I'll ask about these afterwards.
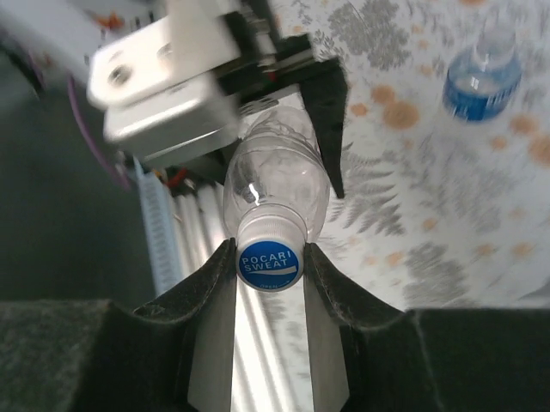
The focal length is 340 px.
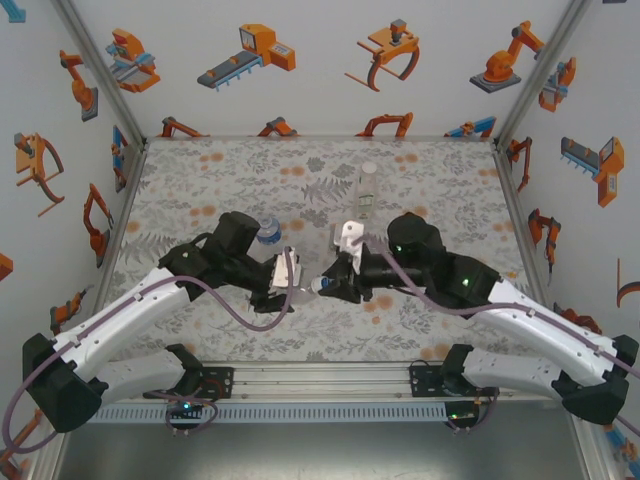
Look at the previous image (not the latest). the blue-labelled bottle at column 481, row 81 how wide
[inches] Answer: 2.5 inches
